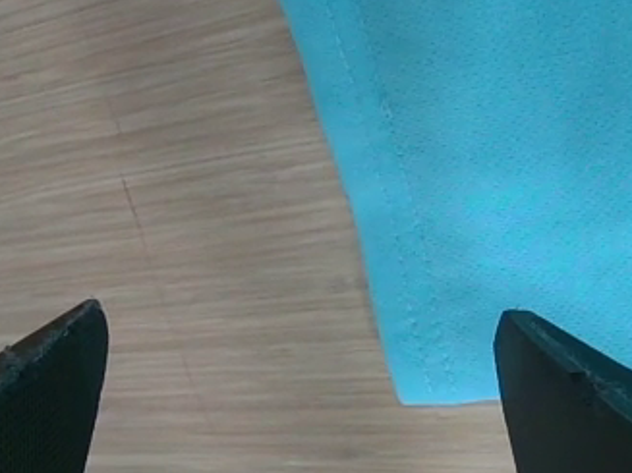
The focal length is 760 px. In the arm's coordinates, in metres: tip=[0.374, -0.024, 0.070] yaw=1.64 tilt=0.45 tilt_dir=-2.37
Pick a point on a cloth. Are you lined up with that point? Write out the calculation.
Cloth: at (613, 12)
Where the gripper would land: (375, 191)
Error right in the image ≈ 0.050 m
Error up in the image ≈ 0.052 m
Image right, in the arm's axes = (cos(yaw), sin(yaw)) = (cos(1.64), sin(1.64)) = (-0.069, 0.998)
Image up, in the arm's axes = (-sin(yaw), cos(yaw)) = (-0.998, -0.069)
Move = error right × image right + error up × image up = 0.050 × (-0.069, 0.998) + 0.052 × (-0.998, -0.069) = (-0.055, 0.046) m
New position = tip + move = (0.374, -0.024) + (-0.055, 0.046) = (0.319, 0.022) m
Length of the move = √((-0.055)² + 0.046²) = 0.072 m
Lined up (within 0.02 m)? 0.072 ≥ 0.02, so no
